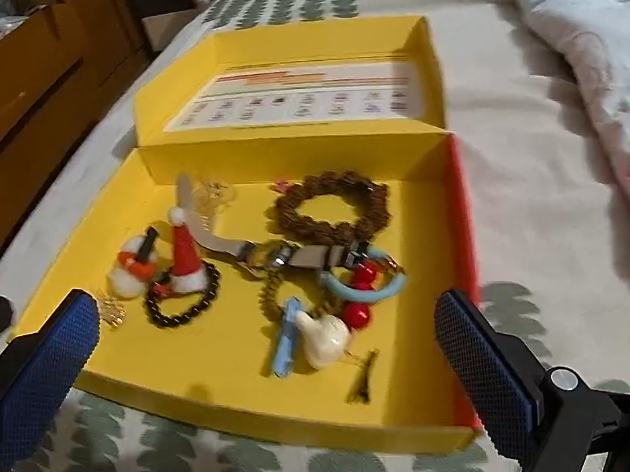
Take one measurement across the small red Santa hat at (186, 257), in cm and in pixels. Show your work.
Actual size: about 6.8 cm
Endpoints: (181, 208), (191, 293)
Size in the image = sqrt((191 - 181)^2 + (293 - 208)^2) = 86 px
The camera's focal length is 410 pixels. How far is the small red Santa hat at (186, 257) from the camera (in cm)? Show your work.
Depth = focal length * actual size / size in the image = 410 * 6.8 / 86 = 32.4 cm
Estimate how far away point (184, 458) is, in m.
0.230
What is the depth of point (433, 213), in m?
0.333
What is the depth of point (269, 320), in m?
0.287
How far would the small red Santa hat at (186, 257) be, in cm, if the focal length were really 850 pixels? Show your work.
Depth = focal length * actual size / size in the image = 850 * 6.8 / 86 = 67.2 cm
